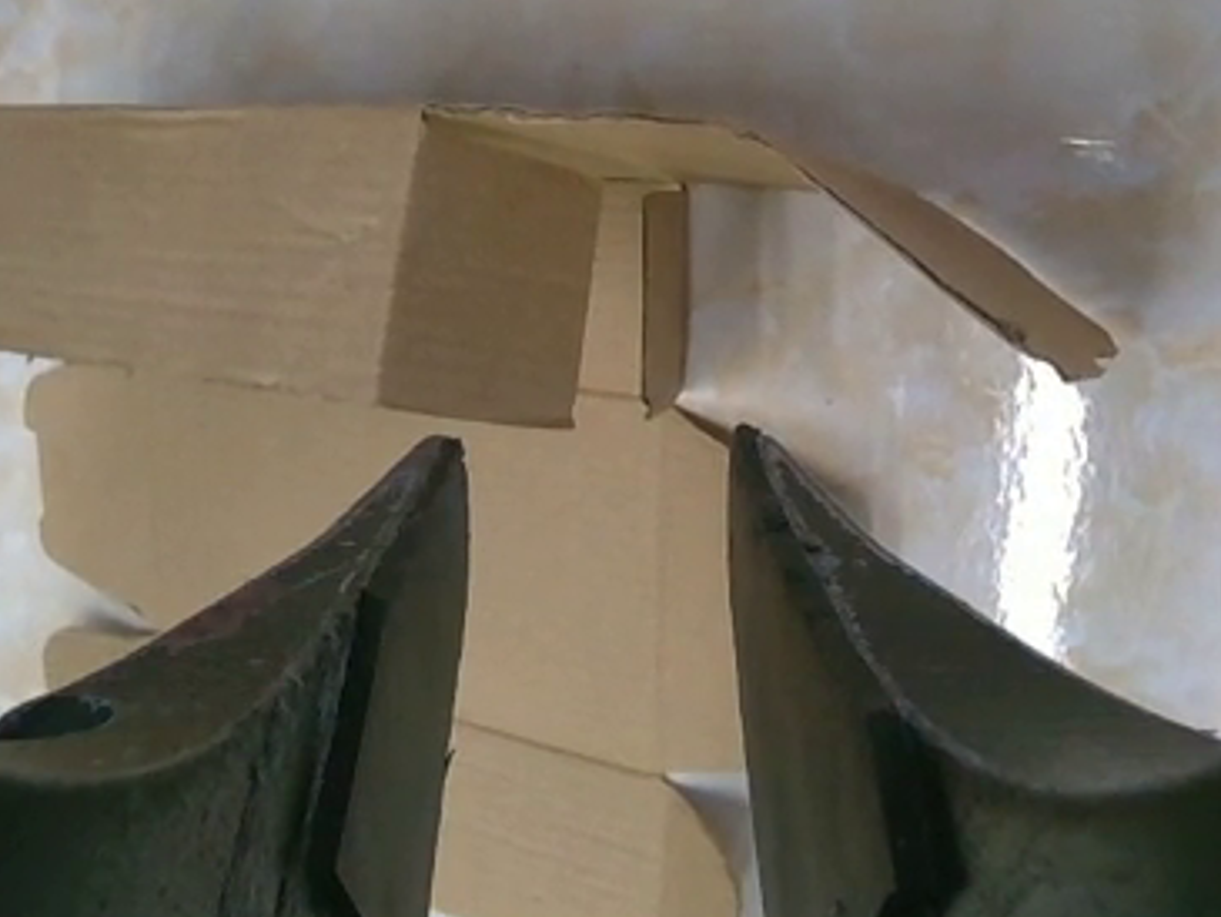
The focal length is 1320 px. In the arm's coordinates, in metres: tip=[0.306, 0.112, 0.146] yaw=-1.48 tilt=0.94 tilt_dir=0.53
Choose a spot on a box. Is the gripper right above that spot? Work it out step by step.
Box: at (279, 296)
Where the gripper would land: (942, 352)
Error right in the image ≈ -0.085 m
Error up in the image ≈ 0.014 m
Image right, in the arm's axes = (cos(yaw), sin(yaw)) = (cos(-1.48), sin(-1.48)) = (0.091, -0.996)
Image up, in the arm's axes = (-sin(yaw), cos(yaw)) = (0.996, 0.091)
Move = error right × image right + error up × image up = -0.085 × (0.091, -0.996) + 0.014 × (0.996, 0.091) = (0.006, 0.086) m
Target = tip + move = (0.306, 0.112) + (0.006, 0.086) = (0.312, 0.198) m
Distance to move = √(0.006² + 0.086²) = 0.086 m
Lined up (within 0.02 m)? 0.086 ≥ 0.02, so no
